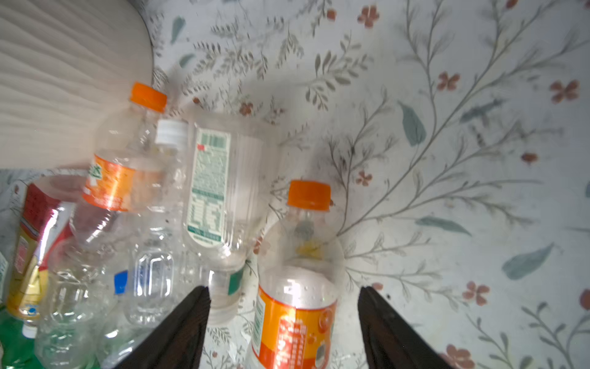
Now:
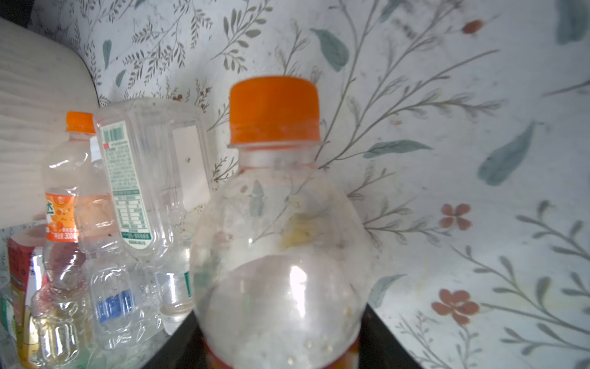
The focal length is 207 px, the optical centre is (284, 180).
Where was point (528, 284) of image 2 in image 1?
[515, 358]
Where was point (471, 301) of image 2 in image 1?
[470, 359]
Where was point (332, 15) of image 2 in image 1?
[420, 99]
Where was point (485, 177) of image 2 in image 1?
[507, 271]
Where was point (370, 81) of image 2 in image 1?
[437, 165]
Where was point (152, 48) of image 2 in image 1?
[232, 47]
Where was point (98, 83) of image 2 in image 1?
[157, 53]
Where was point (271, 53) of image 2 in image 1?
[356, 105]
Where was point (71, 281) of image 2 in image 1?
[95, 246]
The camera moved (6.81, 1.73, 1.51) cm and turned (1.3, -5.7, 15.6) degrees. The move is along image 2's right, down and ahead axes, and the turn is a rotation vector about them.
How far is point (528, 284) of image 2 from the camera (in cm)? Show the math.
Match in image 1: (515, 358)
Lens distortion: small, but non-square pixels can throw off triangulation
Estimated depth ≈ 10.0 cm
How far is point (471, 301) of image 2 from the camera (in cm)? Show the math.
Match in image 1: (470, 359)
Lens distortion: small, but non-square pixels can throw off triangulation
Estimated depth ≈ 11.0 cm
